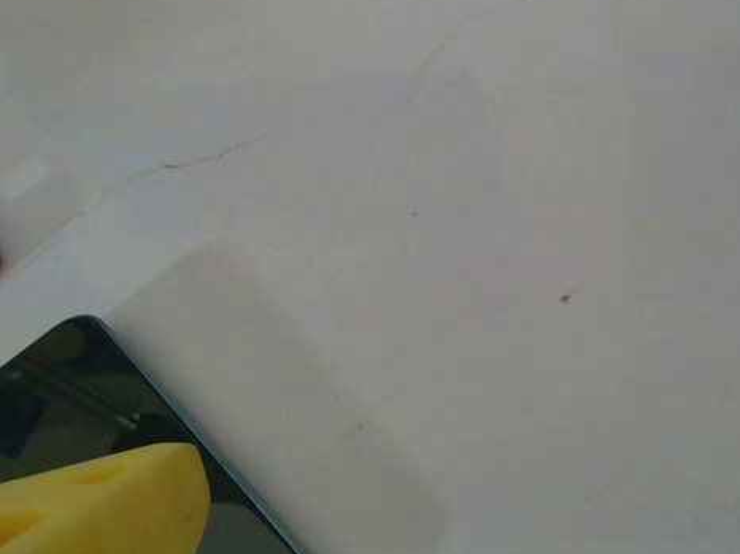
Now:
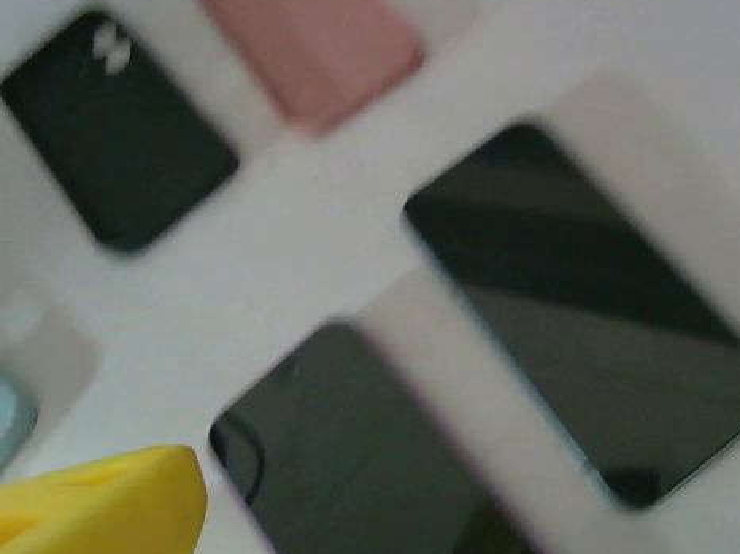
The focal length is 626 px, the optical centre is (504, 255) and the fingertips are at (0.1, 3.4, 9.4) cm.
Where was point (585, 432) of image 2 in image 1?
out of view
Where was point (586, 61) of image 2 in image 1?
[183, 236]
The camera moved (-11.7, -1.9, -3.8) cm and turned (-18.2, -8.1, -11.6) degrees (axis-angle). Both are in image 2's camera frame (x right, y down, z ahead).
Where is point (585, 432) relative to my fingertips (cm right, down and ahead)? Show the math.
Same point in image 1: out of view, so can't triangulate
Depth ≈ 21.0 cm
Right of the camera = (x − centre x) × depth ÷ focal length = (585 − 504) × 21.0 ÷ 626 = 2.7 cm
Down from the camera = (y − centre y) × depth ÷ focal length = (432 − 255) × 21.0 ÷ 626 = 5.9 cm
From the fingertips = (right, down, depth) − fingertips = (2.7, 5.9, 21.0) − (0.1, 3.4, 9.4) = (2.6, 2.5, 11.6) cm
Between the fingers? no
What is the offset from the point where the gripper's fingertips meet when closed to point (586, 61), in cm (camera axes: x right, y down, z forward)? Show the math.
Same point in image 1: (183, 236)
Lens distortion: small
With the camera's turn undone = (183, 236) rotated by (18.2, 8.1, 11.6) degrees = (299, -22)
Parallax in x = 299 − 586 = -287 px
Pixels from centre = 299 − 504 = -205 px
Depth = (focal length × move right − pixels from centre × move ahead) ÷ parallax = (626 × (-11.7) − (-205) × (-3.8)) ÷ (-287) = (-7324.2 − 779) ÷ (-287) = -8103.2 ÷ (-287) = 28.2 cm
Right of the camera = (x − centre x) × depth ÷ focal length = (586 − 504) × 28.2 ÷ 626 = 3.7 cm
Down from the camera = (y − centre y) × depth ÷ focal length = (61 − 255) × 28.2 ÷ 626 = -8.7 cm
From the fingertips = (right, down, depth) − fingertips = (3.7, -8.7, 28.2) − (0.1, 3.4, 9.4) = (3.6, -12.1, 18.8) cm
Between the fingers? no
